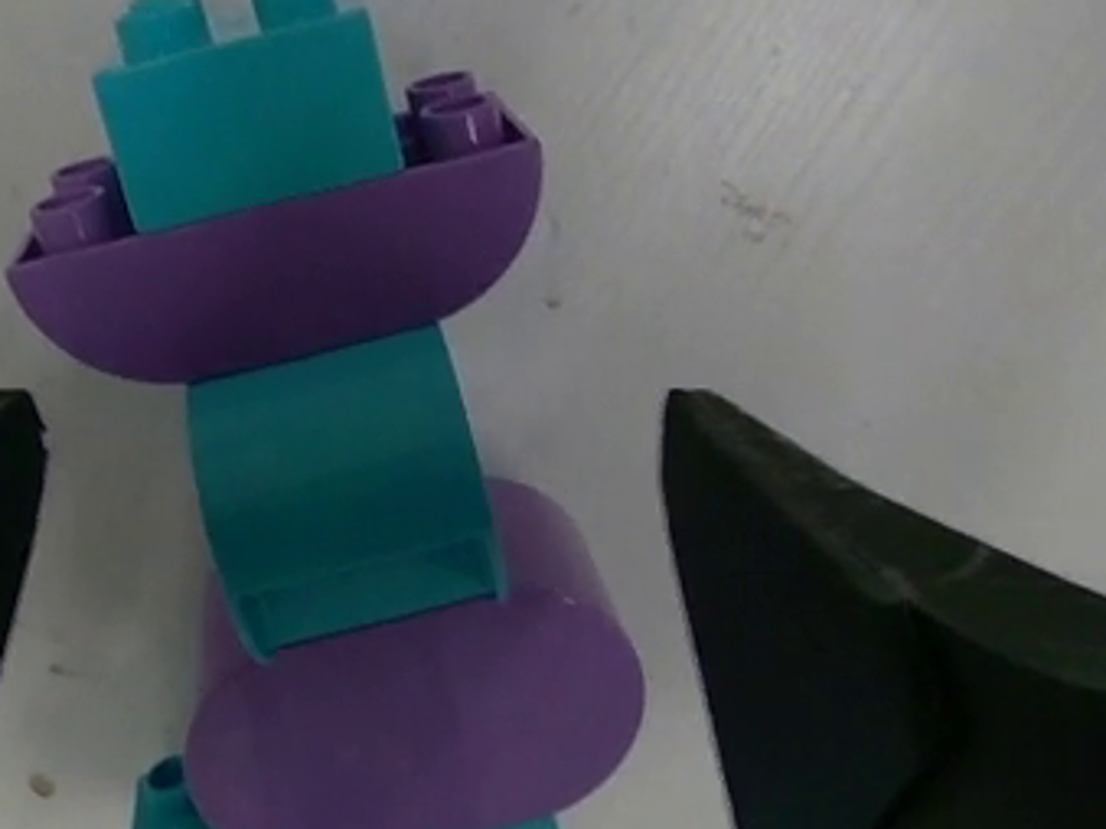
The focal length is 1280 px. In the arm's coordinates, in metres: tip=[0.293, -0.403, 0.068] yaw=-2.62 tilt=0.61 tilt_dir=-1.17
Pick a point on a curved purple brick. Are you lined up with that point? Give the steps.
Curved purple brick: pixel (210, 298)
Spot straight below the gripper: (341, 415)
Error right in the image ≈ -0.015 m
Error up in the image ≈ 0.014 m
Image right, in the arm's axes = (cos(yaw), sin(yaw)) = (cos(-2.62), sin(-2.62)) = (-0.867, -0.498)
Image up, in the arm's axes = (-sin(yaw), cos(yaw)) = (0.498, -0.867)
Move = error right × image right + error up × image up = -0.015 × (-0.867, -0.498) + 0.014 × (0.498, -0.867) = (0.020, -0.005) m
Goal = tip + move = (0.293, -0.403) + (0.020, -0.005) = (0.313, -0.408) m
Length of the move = √(0.020² + (-0.005)²) = 0.021 m
Lined up (within 0.02 m)? 0.021 ≥ 0.02, so no
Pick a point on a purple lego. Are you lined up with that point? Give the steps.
Purple lego: pixel (451, 722)
Spot straight below the gripper: (341, 415)
Error right in the image ≈ 0.014 m
Error up in the image ≈ -0.045 m
Image right, in the arm's axes = (cos(yaw), sin(yaw)) = (cos(-2.62), sin(-2.62)) = (-0.867, -0.498)
Image up, in the arm's axes = (-sin(yaw), cos(yaw)) = (0.498, -0.867)
Move = error right × image right + error up × image up = 0.014 × (-0.867, -0.498) + (-0.045) × (0.498, -0.867) = (-0.035, 0.032) m
Goal = tip + move = (0.293, -0.403) + (-0.035, 0.032) = (0.258, -0.371) m
Length of the move = √((-0.035)² + 0.032²) = 0.047 m
Lined up (within 0.02 m)? 0.047 ≥ 0.02, so no
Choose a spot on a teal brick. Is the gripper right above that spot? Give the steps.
Teal brick: pixel (334, 461)
Spot straight below the gripper: (341, 415)
Error right in the image ≈ -0.001 m
Error up in the image ≈ -0.004 m
Image right, in the arm's axes = (cos(yaw), sin(yaw)) = (cos(-2.62), sin(-2.62)) = (-0.867, -0.498)
Image up, in the arm's axes = (-sin(yaw), cos(yaw)) = (0.498, -0.867)
Move = error right × image right + error up × image up = -0.001 × (-0.867, -0.498) + (-0.004) × (0.498, -0.867) = (-0.001, 0.004) m
Goal = tip + move = (0.293, -0.403) + (-0.001, 0.004) = (0.292, -0.399) m
Length of the move = √((-0.001)² + 0.004²) = 0.004 m
Lined up (within 0.02 m)? 0.004 < 0.02, so yes
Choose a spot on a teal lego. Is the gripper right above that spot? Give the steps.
Teal lego: pixel (233, 125)
Spot straight below the gripper: (341, 415)
Error right in the image ≈ -0.011 m
Error up in the image ≈ 0.034 m
Image right, in the arm's axes = (cos(yaw), sin(yaw)) = (cos(-2.62), sin(-2.62)) = (-0.867, -0.498)
Image up, in the arm's axes = (-sin(yaw), cos(yaw)) = (0.498, -0.867)
Move = error right × image right + error up × image up = -0.011 × (-0.867, -0.498) + 0.034 × (0.498, -0.867) = (0.026, -0.024) m
Goal = tip + move = (0.293, -0.403) + (0.026, -0.024) = (0.319, -0.427) m
Length of the move = √(0.026² + (-0.024)²) = 0.035 m
Lined up (within 0.02 m)? 0.035 ≥ 0.02, so no
